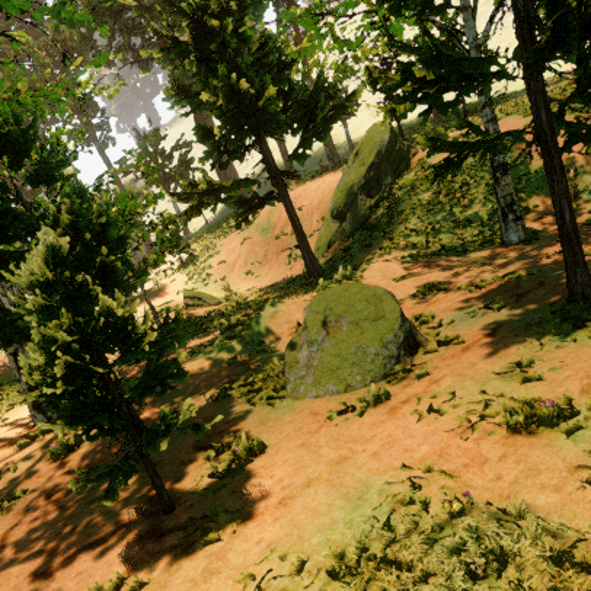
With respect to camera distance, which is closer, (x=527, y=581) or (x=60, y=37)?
(x=527, y=581)

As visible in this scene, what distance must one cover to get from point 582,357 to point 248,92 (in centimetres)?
1356

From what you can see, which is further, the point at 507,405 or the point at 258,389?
the point at 258,389

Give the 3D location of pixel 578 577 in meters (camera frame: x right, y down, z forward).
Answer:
(1.98, 1.97, 3.00)

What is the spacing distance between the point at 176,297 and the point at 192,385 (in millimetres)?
17318

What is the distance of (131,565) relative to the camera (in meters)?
4.93

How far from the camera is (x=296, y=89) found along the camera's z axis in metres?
20.4

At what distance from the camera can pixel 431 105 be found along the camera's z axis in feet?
26.5

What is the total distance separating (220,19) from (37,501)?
1569 cm

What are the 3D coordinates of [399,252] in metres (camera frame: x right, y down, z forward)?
(3.48, -1.33, 15.89)

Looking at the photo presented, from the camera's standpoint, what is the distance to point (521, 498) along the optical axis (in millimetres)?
3805

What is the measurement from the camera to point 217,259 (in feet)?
94.9

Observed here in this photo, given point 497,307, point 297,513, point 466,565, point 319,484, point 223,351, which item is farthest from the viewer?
point 223,351

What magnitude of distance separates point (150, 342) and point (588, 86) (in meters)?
7.83

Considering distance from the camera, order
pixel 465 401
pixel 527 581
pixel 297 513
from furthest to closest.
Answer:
pixel 465 401, pixel 297 513, pixel 527 581

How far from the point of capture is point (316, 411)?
7.37 metres

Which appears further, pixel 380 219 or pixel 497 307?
pixel 380 219

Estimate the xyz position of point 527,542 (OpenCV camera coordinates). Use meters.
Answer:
(1.75, 1.87, 3.28)

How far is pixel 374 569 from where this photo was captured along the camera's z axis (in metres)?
3.56

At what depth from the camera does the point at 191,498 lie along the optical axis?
5982 millimetres

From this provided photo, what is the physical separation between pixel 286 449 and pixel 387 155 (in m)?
17.9

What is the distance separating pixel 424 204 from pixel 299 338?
33.4 ft

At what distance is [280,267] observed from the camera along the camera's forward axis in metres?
26.2
